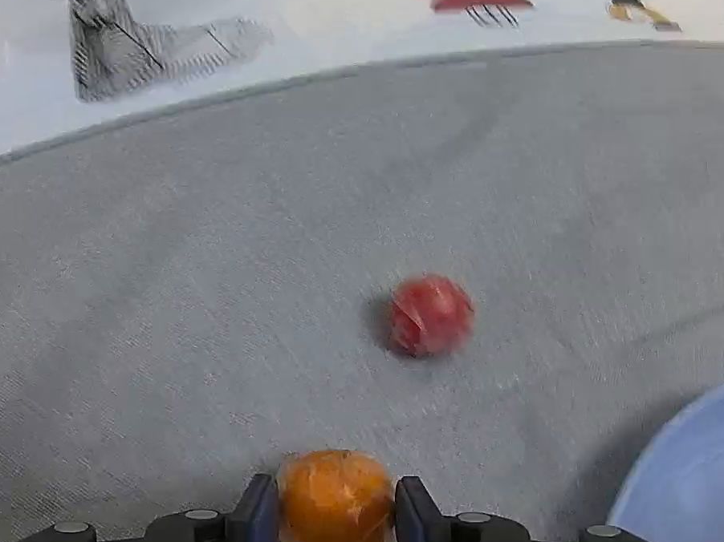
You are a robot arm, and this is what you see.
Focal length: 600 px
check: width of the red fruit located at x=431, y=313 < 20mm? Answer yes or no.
No

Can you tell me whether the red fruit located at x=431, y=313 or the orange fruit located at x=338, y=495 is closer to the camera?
The orange fruit

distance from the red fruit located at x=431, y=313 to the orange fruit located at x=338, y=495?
89mm

